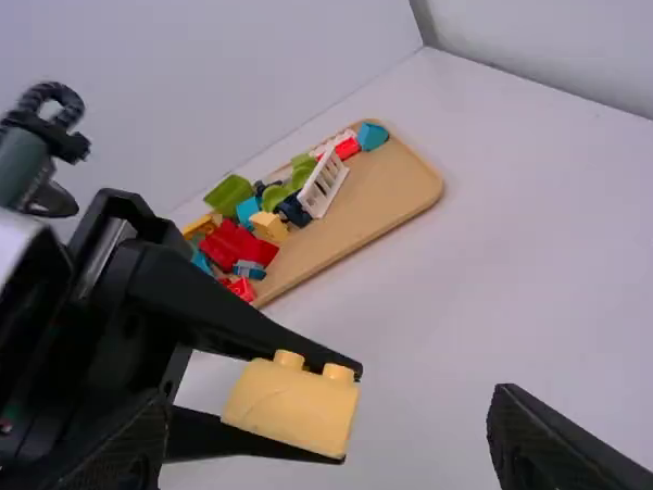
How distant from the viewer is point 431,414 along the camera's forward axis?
1.005 feet

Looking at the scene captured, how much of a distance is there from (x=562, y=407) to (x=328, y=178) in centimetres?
38.0

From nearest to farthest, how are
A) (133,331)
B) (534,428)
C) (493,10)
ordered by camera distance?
(534,428) < (133,331) < (493,10)

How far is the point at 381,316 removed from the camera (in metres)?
0.39

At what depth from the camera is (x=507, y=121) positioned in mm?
512

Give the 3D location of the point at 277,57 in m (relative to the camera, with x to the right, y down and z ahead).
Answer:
(-0.082, -0.315, 0.718)

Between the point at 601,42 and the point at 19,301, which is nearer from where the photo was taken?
the point at 19,301

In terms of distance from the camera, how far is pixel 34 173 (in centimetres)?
10.8

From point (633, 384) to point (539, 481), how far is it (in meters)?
0.24

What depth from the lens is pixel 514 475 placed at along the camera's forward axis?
0.08 m

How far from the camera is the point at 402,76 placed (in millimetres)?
739

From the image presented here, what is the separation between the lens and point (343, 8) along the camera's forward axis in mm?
710

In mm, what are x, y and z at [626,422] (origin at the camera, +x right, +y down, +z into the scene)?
(179, 106, 249)

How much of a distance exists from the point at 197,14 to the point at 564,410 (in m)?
0.69

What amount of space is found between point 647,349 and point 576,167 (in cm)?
20.0

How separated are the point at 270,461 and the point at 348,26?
2.210 feet

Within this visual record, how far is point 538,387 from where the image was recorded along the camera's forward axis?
0.937 ft

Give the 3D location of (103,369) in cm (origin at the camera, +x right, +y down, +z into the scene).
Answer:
(-6.5, 3.7, 12.4)

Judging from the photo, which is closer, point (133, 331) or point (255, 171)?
point (133, 331)

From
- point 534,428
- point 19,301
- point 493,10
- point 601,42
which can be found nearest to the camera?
point 534,428

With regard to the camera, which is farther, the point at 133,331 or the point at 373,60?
the point at 373,60

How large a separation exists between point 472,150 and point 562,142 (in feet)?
0.32

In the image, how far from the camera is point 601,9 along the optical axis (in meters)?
0.42
